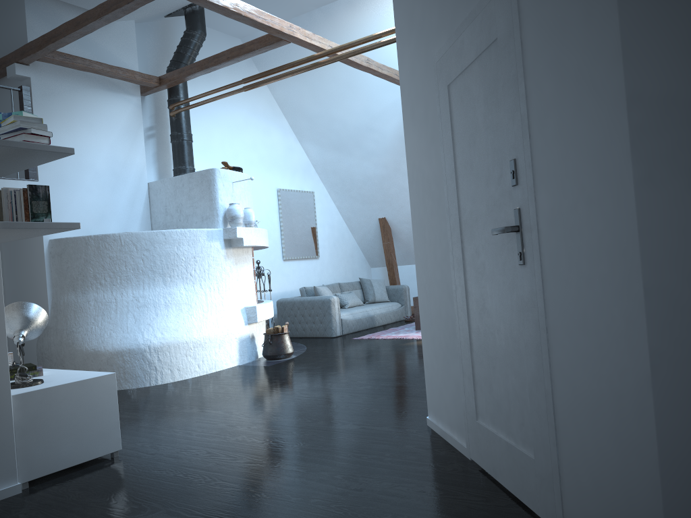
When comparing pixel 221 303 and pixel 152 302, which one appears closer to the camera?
pixel 152 302

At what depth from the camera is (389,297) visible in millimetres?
10708

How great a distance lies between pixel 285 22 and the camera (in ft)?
20.3

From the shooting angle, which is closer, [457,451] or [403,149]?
[457,451]

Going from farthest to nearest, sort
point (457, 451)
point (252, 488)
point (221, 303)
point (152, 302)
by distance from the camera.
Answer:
1. point (221, 303)
2. point (152, 302)
3. point (457, 451)
4. point (252, 488)

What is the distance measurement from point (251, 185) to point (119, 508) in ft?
18.0

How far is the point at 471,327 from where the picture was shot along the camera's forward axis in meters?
2.89

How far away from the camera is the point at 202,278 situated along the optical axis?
670 cm

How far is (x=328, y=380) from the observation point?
18.0ft

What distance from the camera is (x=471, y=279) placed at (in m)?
2.83

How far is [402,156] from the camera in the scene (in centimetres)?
987

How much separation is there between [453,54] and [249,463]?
2377 millimetres

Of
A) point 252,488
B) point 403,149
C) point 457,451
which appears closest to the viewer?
point 252,488

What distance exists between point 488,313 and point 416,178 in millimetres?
1202

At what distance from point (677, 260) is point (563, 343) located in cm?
58

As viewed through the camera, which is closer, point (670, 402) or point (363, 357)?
point (670, 402)

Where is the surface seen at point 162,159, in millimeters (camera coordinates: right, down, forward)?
(-2469, -1341, 8064)

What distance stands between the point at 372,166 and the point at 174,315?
16.5 ft

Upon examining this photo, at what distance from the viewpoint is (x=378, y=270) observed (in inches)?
474

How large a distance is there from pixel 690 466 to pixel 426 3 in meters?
2.53

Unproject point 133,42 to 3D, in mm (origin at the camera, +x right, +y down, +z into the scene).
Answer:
(-2691, -2759, 7611)

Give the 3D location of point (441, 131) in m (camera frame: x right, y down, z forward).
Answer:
(0.49, -0.65, 3.05)

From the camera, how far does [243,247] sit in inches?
286
